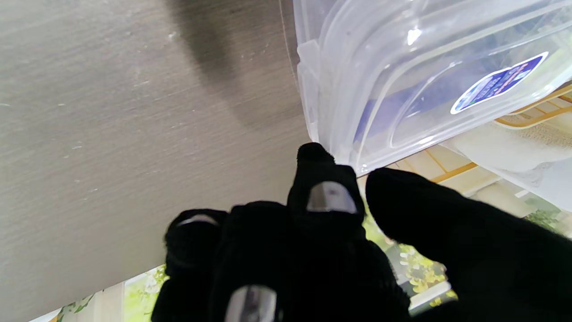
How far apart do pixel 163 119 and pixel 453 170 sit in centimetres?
48.3

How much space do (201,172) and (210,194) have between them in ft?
0.17

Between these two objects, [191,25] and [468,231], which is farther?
[191,25]

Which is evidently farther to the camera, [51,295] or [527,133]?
[527,133]

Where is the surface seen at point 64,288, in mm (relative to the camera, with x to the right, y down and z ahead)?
(-324, 184, 342)

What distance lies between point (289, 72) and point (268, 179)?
0.545 feet

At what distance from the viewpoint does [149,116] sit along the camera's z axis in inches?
6.27

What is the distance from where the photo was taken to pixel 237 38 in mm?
139

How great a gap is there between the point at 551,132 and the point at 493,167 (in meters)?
0.16

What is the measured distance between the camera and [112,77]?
0.422 feet

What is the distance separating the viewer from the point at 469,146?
469 millimetres

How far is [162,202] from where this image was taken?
0.26 m

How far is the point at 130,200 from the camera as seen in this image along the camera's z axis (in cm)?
22.9

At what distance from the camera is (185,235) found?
73 mm

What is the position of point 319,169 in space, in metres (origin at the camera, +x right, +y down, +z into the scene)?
(0.008, 0.003, 0.074)

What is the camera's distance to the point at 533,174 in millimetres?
419

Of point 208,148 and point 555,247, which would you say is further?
point 208,148
